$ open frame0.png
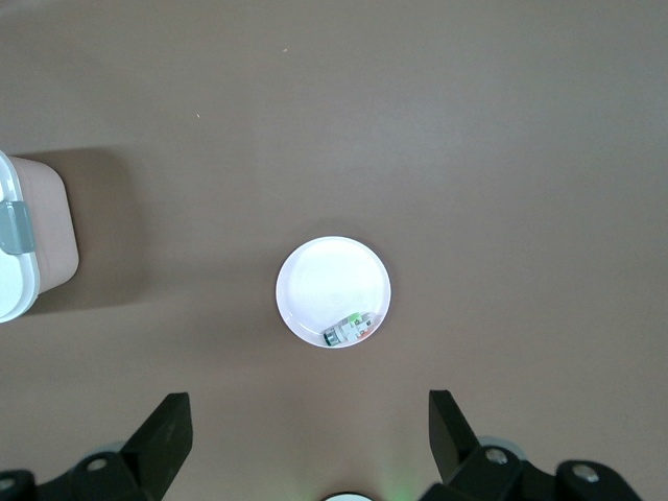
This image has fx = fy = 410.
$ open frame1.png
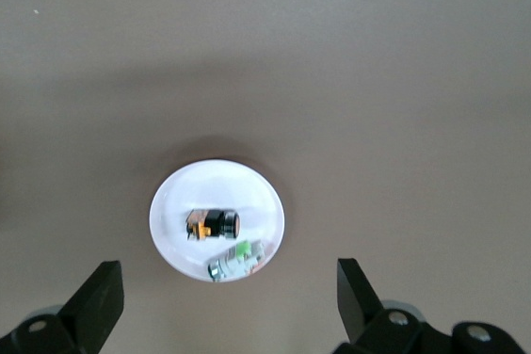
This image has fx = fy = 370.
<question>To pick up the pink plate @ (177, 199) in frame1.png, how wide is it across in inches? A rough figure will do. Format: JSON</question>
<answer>{"value_in": 7}</answer>
